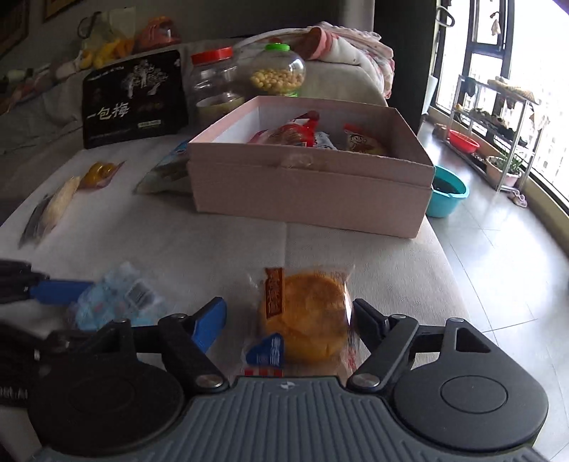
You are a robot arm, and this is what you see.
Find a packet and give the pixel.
(117, 302)
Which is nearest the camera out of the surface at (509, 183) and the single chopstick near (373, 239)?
Not in this picture.
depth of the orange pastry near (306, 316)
Roughly 12.0 cm.
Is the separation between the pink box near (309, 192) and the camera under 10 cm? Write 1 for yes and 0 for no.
0
